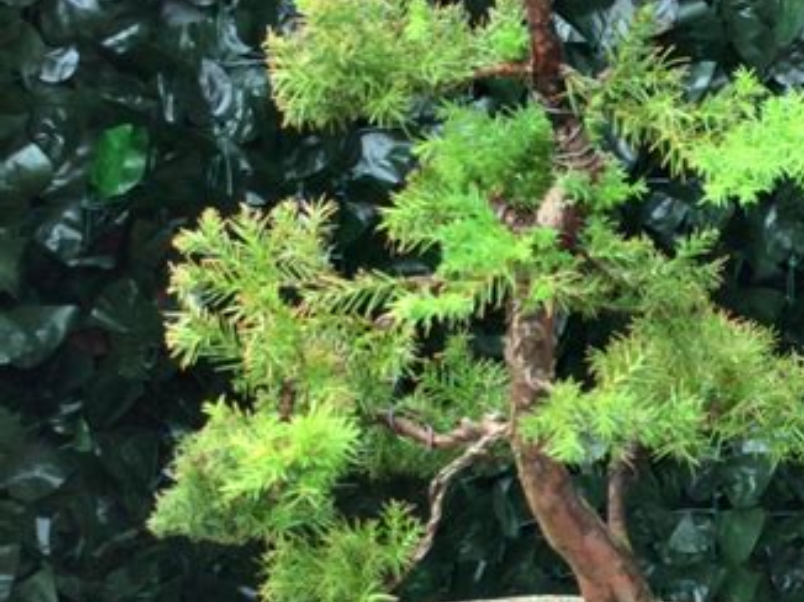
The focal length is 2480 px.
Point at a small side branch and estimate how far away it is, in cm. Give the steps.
Pixel: (447, 479)
Endpoints: (410, 566), (499, 420)
Span in pixels = √((499 - 410)² + (566 - 420)²) = 171 px
Physical span ≈ 7.6 cm
Distance = focal length · physical span / span in pixels = 2480 · 7.6 / 171 = 110.2 cm
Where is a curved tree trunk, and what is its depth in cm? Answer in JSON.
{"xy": [575, 524], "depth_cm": 109.6}
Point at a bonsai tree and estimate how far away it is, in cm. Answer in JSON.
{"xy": [529, 186], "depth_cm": 104.8}
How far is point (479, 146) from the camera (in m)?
1.038
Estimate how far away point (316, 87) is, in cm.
104.0
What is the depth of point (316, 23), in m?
1.043
